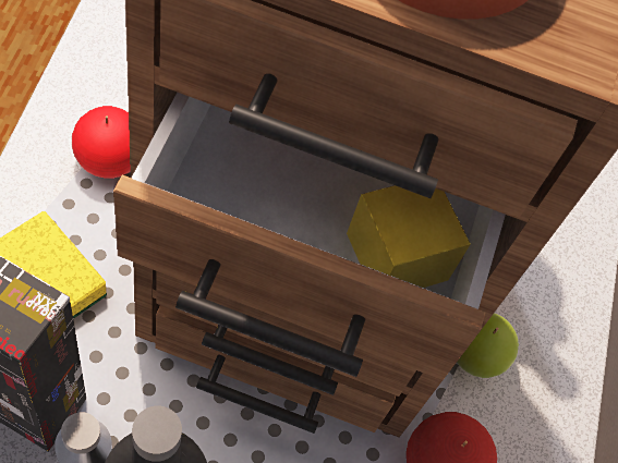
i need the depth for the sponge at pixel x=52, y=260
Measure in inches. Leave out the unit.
36.6
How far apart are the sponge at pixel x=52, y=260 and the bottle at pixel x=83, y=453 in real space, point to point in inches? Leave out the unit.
8.9
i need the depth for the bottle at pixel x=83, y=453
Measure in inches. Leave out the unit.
30.4
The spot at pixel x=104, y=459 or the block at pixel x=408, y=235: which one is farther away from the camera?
spot at pixel x=104, y=459
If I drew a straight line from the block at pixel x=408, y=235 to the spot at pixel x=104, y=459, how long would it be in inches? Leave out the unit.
13.9
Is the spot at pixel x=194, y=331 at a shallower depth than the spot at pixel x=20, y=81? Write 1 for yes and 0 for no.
1
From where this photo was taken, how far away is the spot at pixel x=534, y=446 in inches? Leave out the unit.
37.1
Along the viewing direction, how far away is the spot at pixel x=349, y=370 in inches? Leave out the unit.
21.9
